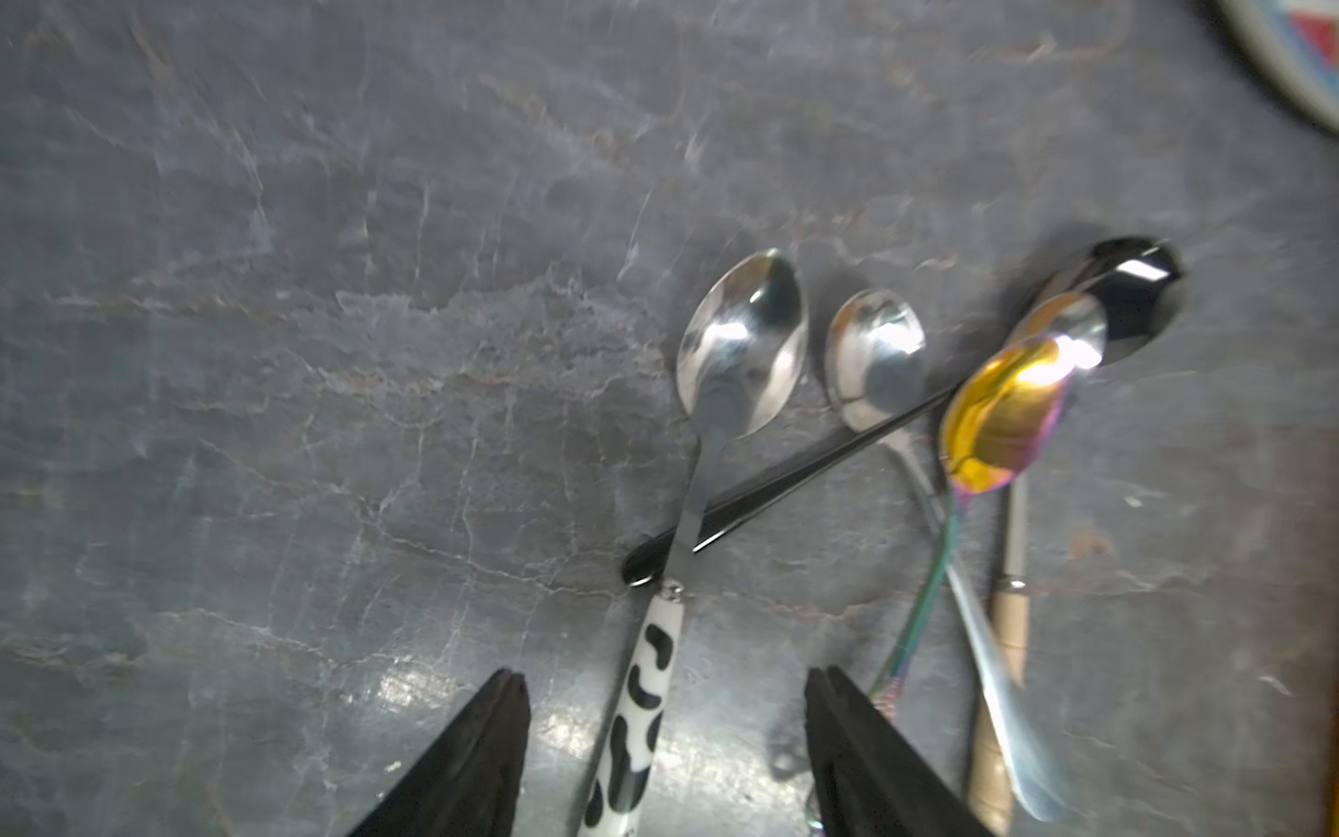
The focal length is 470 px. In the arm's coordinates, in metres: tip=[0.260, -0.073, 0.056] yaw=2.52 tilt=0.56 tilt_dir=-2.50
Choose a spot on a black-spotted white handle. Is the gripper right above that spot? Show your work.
Black-spotted white handle: at (648, 690)
Where the gripper would land: (634, 608)
Error right in the image: about 0.002 m
Error up in the image: about -0.018 m
Image right, in the arm's axes = (cos(yaw), sin(yaw)) = (cos(2.52), sin(2.52)) = (-0.813, 0.582)
Image up, in the arm's axes = (-sin(yaw), cos(yaw)) = (-0.582, -0.813)
Move = error right * image right + error up * image up = 0.002 * (-0.813, 0.582) + (-0.018) * (-0.582, -0.813) = (0.009, 0.016) m
New position = tip + move = (0.260, -0.073) + (0.009, 0.016) = (0.269, -0.057) m
Distance to move = sqrt(0.009^2 + 0.016^2) = 0.018 m
Lined up (within 0.02 m)? 0.018 < 0.02, so yes
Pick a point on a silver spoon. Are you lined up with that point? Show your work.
Silver spoon: at (741, 350)
Where the gripper would land: (634, 608)
Error right in the image: about 0.032 m
Error up in the image: about 0.074 m
Image right, in the arm's axes = (cos(yaw), sin(yaw)) = (cos(2.52), sin(2.52)) = (-0.813, 0.582)
Image up, in the arm's axes = (-sin(yaw), cos(yaw)) = (-0.582, -0.813)
Move = error right * image right + error up * image up = 0.032 * (-0.813, 0.582) + 0.074 * (-0.582, -0.813) = (-0.069, -0.042) m
New position = tip + move = (0.260, -0.073) + (-0.069, -0.042) = (0.191, -0.115) m
Distance to move = sqrt((-0.069)^2 + (-0.042)^2) = 0.081 m
Lined up (within 0.02 m)? 0.081 >= 0.02, so no
